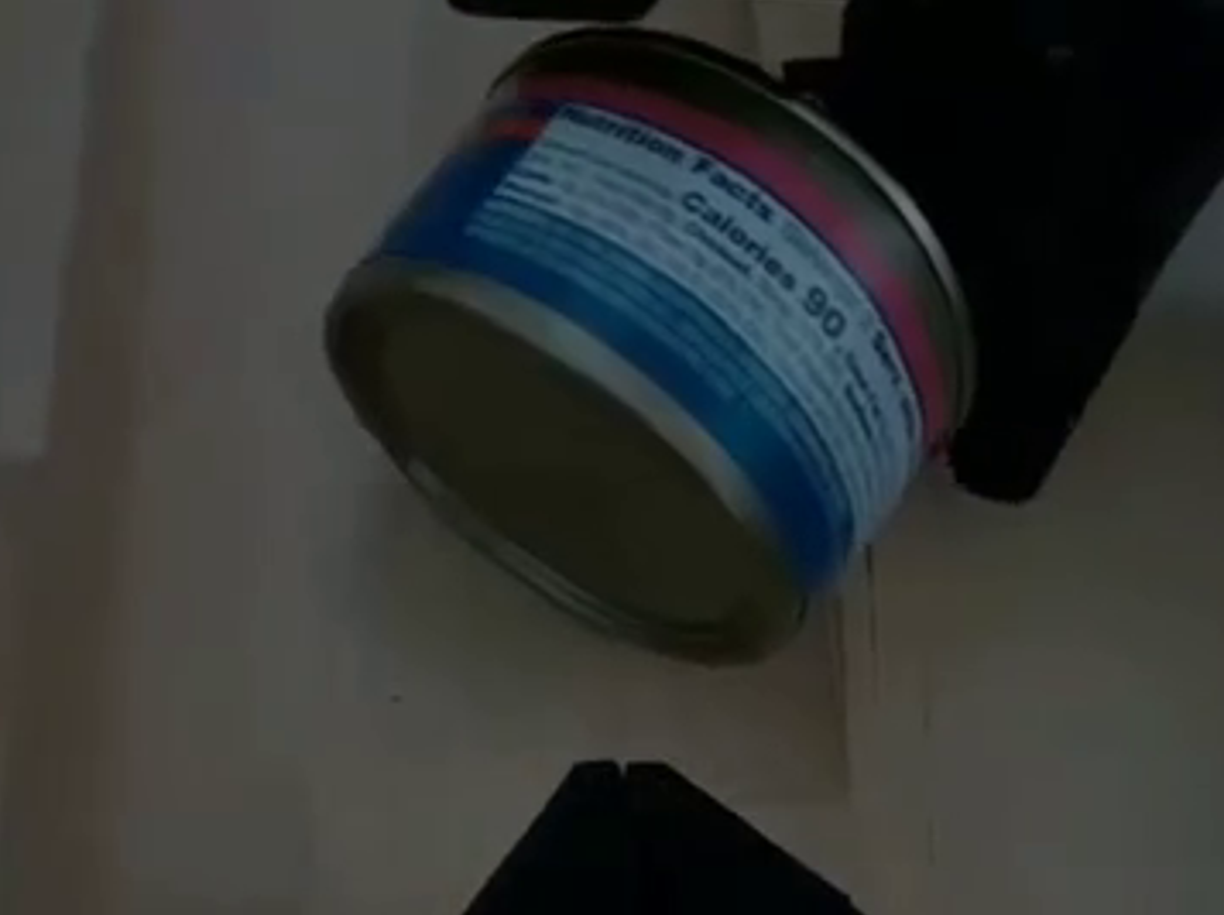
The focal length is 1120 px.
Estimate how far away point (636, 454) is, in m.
0.127
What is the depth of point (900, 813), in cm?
19.1
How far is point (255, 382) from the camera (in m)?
0.196
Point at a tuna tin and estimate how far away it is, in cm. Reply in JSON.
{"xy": [649, 347], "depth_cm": 12.1}
